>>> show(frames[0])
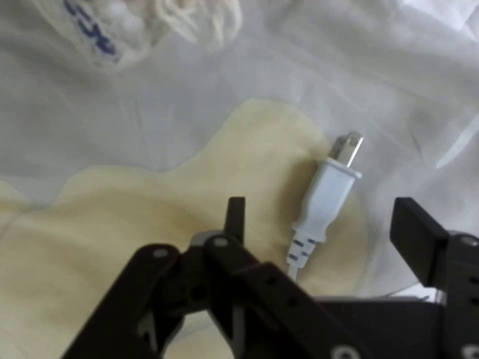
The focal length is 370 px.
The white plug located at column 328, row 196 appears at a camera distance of 0.17 metres.
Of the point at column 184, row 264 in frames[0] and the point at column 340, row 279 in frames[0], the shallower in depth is the point at column 184, row 264 in frames[0].
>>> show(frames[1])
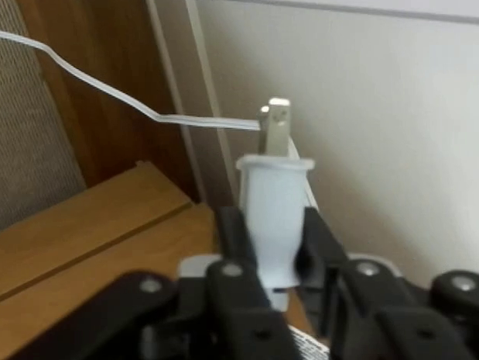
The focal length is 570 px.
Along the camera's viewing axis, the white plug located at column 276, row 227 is 0.15 metres out.
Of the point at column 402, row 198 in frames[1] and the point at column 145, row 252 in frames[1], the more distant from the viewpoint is the point at column 145, row 252 in frames[1].
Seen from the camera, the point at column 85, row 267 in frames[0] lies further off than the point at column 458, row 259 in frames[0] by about 0.09 metres.
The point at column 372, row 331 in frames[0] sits 0.08 metres from the camera.
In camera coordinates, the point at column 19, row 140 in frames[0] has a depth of 0.20 metres.
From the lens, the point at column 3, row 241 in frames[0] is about 0.20 metres away.
